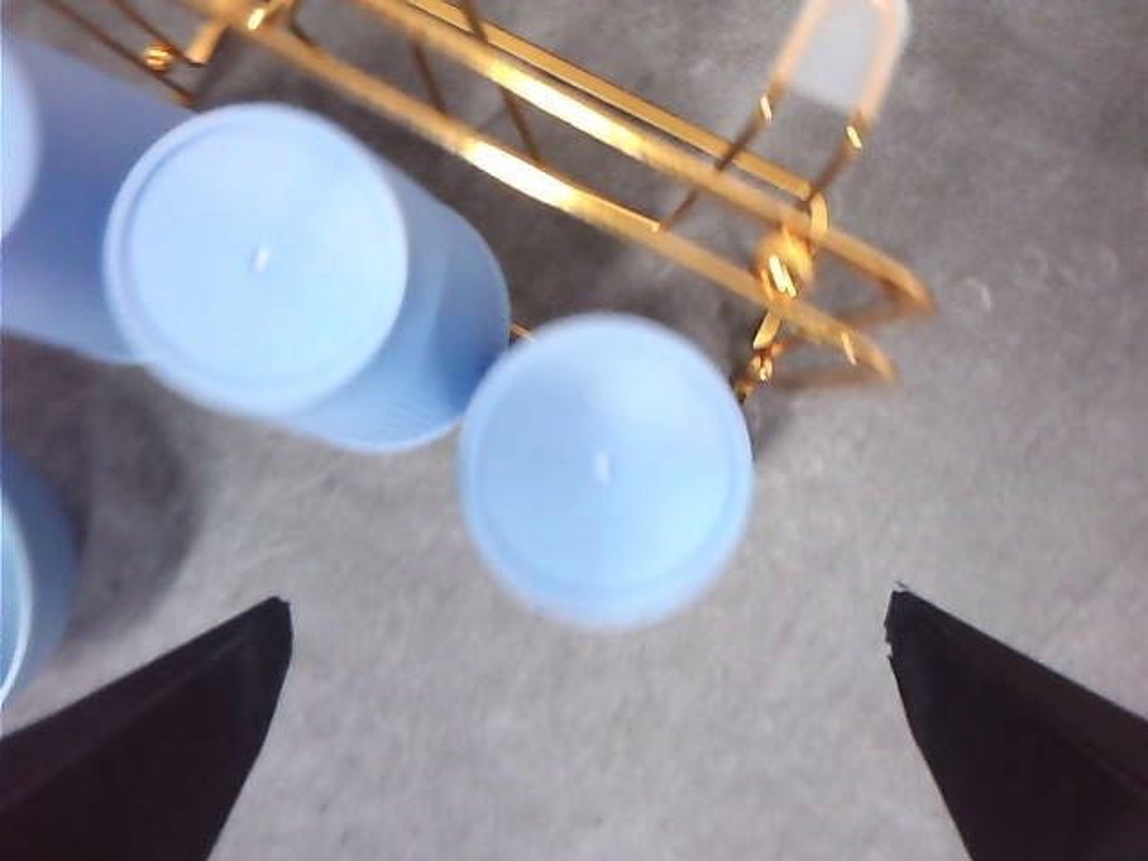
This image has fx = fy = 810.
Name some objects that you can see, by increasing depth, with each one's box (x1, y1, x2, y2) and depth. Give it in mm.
- light blue plastic cup: [104, 104, 509, 452], 152 mm
- light blue plastic cup: [459, 314, 753, 628], 152 mm
- light blue plastic cup: [0, 30, 188, 362], 164 mm
- light blue plastic cup: [0, 447, 77, 703], 261 mm

